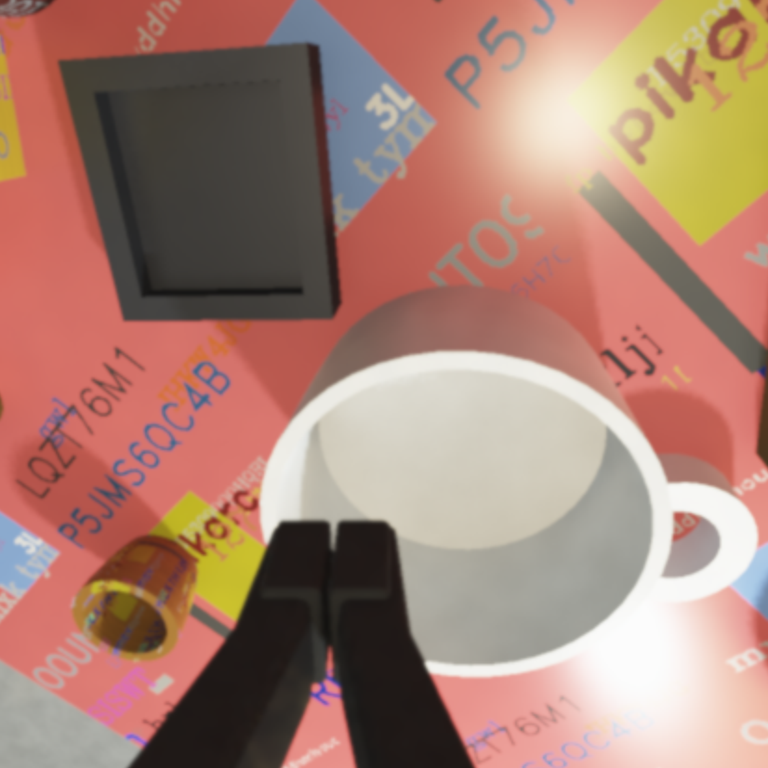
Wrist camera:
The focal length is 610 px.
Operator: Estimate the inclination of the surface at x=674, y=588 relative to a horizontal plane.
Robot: 1 deg
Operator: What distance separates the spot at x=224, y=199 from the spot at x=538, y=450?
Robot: 5.5 in
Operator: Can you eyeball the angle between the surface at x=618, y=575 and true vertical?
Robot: 1 deg
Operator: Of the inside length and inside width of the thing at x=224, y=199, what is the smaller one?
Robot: 2.2 in
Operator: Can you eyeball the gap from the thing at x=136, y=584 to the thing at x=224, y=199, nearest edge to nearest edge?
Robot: 4.2 in
